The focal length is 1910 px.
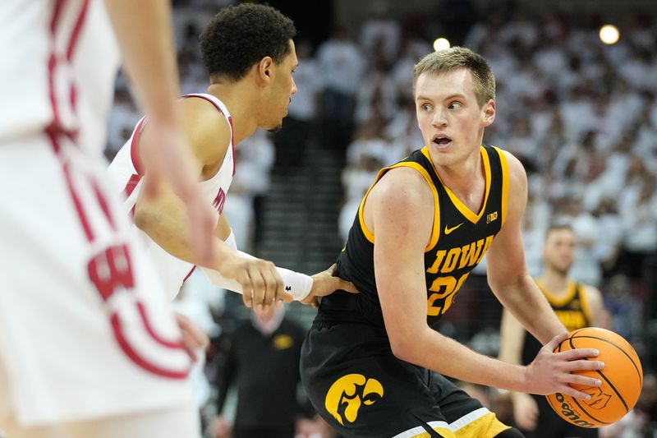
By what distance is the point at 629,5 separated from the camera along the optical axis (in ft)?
123

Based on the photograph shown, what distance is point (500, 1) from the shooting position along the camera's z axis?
3666cm

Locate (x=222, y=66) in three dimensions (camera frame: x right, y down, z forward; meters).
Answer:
(-0.46, -0.67, 8.40)

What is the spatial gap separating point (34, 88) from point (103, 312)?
1.54ft

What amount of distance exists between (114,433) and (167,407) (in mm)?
115

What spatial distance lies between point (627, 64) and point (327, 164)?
5.93 m

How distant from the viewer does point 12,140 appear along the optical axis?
12.0ft

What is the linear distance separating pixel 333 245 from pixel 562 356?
20352 mm

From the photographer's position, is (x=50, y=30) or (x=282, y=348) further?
(x=282, y=348)

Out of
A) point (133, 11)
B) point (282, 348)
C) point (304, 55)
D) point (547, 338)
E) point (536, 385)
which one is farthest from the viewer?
point (304, 55)

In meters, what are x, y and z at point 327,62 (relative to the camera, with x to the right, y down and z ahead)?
(-0.02, -2.68, 32.56)

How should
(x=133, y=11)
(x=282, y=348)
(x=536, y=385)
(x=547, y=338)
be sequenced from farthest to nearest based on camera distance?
1. (x=282, y=348)
2. (x=547, y=338)
3. (x=536, y=385)
4. (x=133, y=11)

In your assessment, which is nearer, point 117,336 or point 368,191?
point 117,336

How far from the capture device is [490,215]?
316 inches

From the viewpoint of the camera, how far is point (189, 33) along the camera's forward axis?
34.2 metres

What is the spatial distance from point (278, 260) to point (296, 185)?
300 cm

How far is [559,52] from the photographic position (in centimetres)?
3400

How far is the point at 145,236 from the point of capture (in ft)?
24.1

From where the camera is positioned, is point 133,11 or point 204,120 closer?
point 133,11

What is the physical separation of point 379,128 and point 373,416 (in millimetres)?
22003

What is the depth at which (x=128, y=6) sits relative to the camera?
11.8ft

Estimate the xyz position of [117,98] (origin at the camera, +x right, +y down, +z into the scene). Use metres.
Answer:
(-3.26, -1.87, 29.55)

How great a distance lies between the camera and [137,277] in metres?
3.76
